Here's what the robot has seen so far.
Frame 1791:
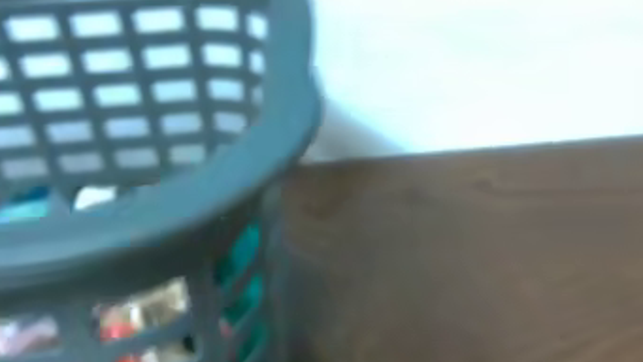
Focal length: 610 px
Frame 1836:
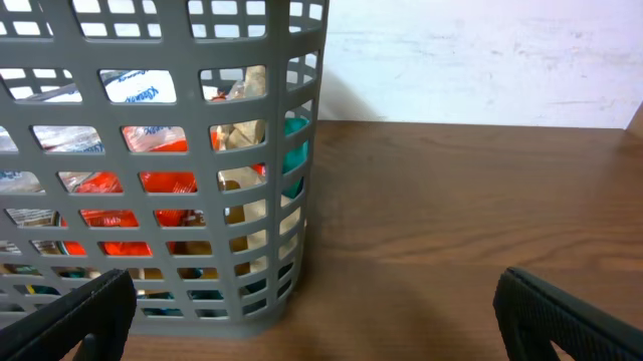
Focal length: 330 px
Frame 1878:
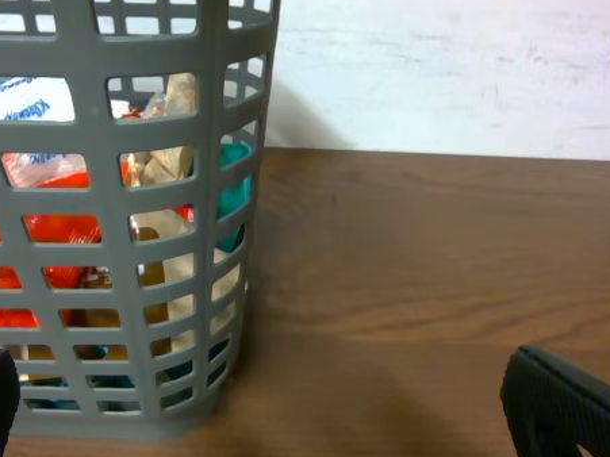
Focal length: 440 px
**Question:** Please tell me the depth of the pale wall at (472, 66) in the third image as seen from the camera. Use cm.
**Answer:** ~57.8 cm

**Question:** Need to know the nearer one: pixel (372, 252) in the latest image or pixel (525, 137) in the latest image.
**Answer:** pixel (372, 252) in the latest image

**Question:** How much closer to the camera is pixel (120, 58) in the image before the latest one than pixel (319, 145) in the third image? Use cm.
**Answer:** 51.9 cm

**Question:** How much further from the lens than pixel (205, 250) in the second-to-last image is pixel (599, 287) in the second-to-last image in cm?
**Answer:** ~11.7 cm

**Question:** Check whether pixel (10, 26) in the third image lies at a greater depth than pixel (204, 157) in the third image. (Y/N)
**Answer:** Y

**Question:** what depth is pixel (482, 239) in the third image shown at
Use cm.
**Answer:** ~46.2 cm

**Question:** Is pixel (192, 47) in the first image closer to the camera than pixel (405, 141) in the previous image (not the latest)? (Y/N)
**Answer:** Y

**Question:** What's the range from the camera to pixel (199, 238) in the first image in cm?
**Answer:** ~16.4 cm

